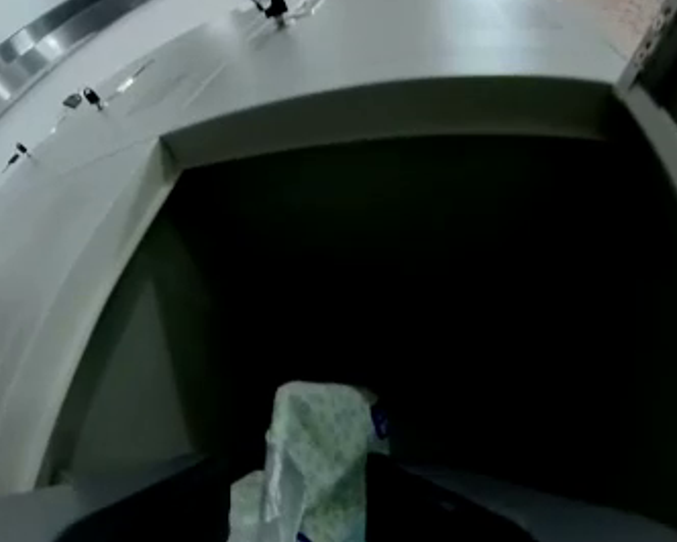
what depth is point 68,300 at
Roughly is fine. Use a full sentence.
From where the picture was taken, point 68,300 is about 12 centimeters away.
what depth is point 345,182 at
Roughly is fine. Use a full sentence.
From where the picture was taken, point 345,182 is about 18 centimeters away.
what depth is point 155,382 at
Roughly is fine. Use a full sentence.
From where the picture was taken, point 155,382 is about 17 centimeters away.
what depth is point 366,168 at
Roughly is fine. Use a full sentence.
From where the picture was taken, point 366,168 is about 17 centimeters away.
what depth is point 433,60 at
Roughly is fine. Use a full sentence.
From where the picture was taken, point 433,60 is about 14 centimeters away.
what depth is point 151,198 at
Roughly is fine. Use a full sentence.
From where the picture was taken, point 151,198 is about 17 centimeters away.
